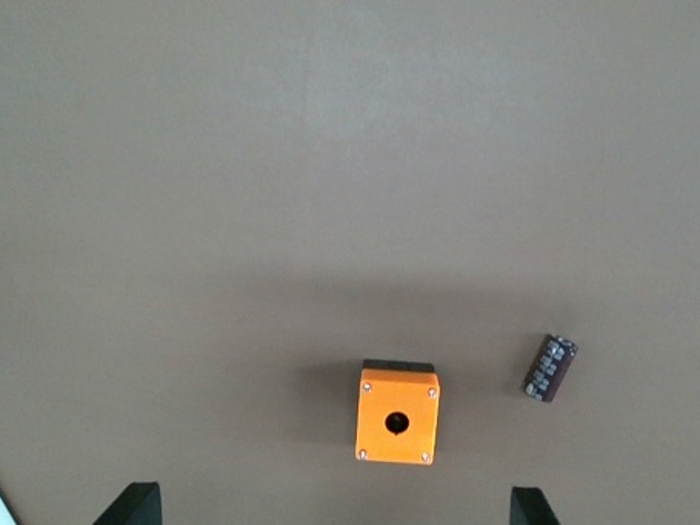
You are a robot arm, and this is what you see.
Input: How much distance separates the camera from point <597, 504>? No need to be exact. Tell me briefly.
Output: In this image, the depth of point <597, 504> is roughly 0.60 metres.
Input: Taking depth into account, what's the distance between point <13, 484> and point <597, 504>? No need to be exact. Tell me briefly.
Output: The estimated distance from point <597, 504> to point <13, 484> is 0.62 metres.
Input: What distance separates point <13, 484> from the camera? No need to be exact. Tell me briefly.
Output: Measured from the camera, point <13, 484> is 0.63 metres away.
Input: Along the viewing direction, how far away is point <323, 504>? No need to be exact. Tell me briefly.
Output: Point <323, 504> appears at a camera distance of 0.62 metres.
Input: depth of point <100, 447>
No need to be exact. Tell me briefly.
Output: Point <100, 447> sits 0.62 metres from the camera.
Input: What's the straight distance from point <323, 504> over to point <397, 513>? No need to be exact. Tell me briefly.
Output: Taking depth into account, point <323, 504> and point <397, 513> are 0.08 metres apart.
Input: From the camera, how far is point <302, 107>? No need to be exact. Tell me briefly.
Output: In camera coordinates, point <302, 107> has a depth of 0.56 metres.
